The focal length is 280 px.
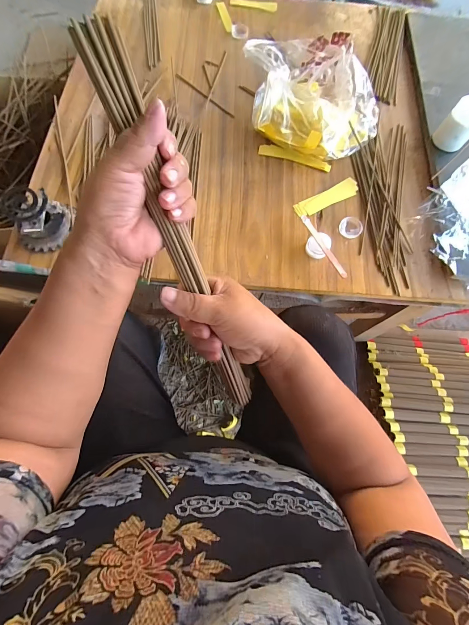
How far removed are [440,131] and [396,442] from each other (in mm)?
629

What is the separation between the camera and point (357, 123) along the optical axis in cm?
53.8

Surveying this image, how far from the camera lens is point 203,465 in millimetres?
253

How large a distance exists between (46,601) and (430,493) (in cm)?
78.2

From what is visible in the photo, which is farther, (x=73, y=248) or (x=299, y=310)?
(x=299, y=310)

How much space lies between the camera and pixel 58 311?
22.2cm

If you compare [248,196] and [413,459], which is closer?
[248,196]

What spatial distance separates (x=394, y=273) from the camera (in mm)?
464

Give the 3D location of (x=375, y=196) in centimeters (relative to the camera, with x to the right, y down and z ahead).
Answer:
(24.9, -20.4, 50.3)

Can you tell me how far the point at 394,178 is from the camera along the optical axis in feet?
1.716

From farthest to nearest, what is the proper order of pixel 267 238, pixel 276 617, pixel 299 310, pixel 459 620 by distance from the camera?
pixel 267 238 > pixel 299 310 > pixel 459 620 > pixel 276 617

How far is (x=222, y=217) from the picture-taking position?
48.3cm

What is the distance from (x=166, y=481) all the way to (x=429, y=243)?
0.514 metres

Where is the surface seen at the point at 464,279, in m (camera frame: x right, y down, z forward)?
(0.366, -0.052, 0.452)

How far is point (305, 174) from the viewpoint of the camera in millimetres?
522

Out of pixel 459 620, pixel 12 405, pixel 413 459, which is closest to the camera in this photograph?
pixel 459 620

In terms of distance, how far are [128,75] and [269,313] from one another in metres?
0.206

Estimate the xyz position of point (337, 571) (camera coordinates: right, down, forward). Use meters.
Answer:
(0.058, 0.147, 0.161)

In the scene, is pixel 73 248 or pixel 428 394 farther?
pixel 428 394

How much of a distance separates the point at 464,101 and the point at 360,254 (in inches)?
12.75

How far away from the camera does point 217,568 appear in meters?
0.166

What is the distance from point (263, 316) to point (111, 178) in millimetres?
158

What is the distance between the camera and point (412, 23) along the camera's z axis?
26.22 inches
